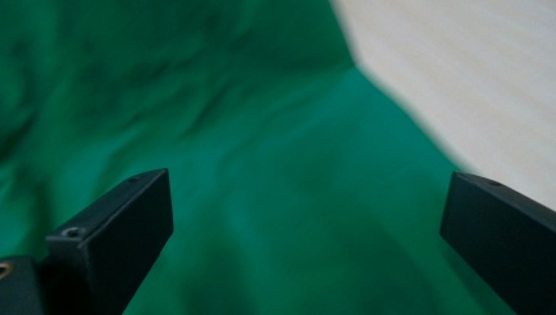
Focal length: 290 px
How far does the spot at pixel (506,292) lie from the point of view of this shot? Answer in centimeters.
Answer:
Roughly 6.8 centimeters from the viewpoint.
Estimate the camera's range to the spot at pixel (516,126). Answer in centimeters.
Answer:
Approximately 14.4 centimeters.
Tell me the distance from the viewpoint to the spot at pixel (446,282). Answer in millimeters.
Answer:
It's 94 millimeters away.
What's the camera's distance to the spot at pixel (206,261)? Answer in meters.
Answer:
Close to 0.099 meters.
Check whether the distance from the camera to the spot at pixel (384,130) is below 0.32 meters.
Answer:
Yes.
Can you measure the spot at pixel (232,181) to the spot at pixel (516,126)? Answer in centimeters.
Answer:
Around 14.5 centimeters, point to point.
